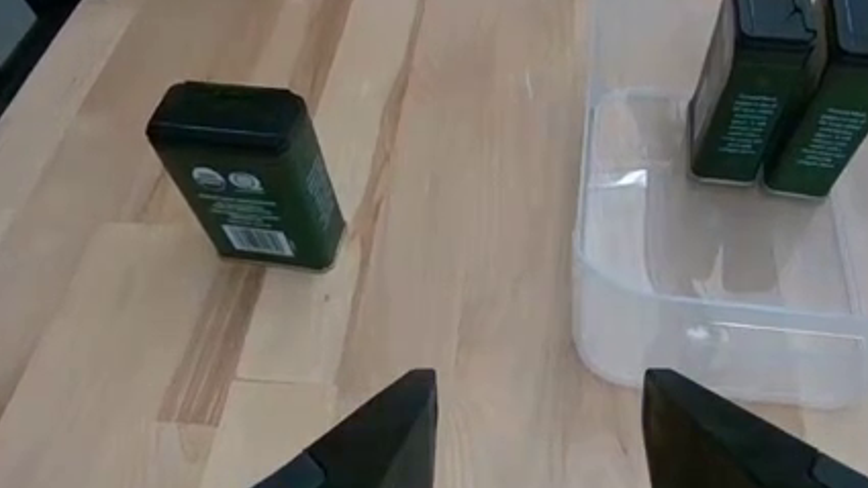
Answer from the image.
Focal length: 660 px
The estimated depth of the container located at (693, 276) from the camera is 29.9 cm.
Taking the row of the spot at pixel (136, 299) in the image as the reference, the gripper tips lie below it.
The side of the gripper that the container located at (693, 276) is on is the right.
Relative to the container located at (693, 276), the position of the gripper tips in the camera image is lower.
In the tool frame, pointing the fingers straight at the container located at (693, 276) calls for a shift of 8.7 cm right and 4.8 cm down.
